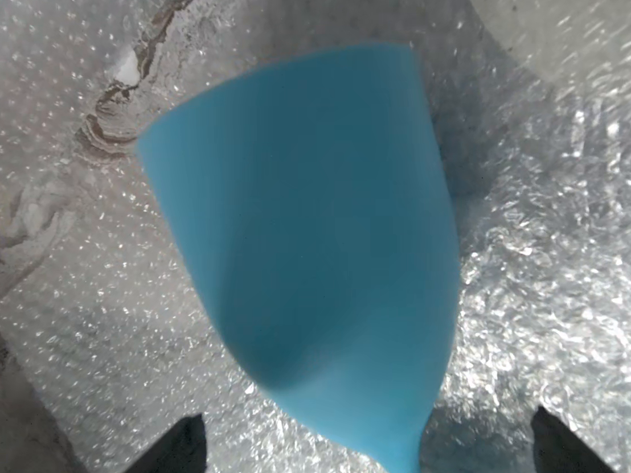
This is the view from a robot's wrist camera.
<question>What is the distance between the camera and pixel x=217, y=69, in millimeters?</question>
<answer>Maybe 184 millimeters.</answer>
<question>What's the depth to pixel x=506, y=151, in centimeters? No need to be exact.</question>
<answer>Its depth is about 13 centimeters.</answer>
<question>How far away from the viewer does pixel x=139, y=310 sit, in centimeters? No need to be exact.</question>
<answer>Somewhere near 25 centimeters.</answer>
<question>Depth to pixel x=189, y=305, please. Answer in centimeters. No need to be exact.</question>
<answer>Close to 22 centimeters.</answer>
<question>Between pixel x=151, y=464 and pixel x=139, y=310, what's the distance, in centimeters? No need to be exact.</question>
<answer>Around 17 centimeters.</answer>
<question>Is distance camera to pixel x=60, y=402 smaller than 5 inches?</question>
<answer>no</answer>
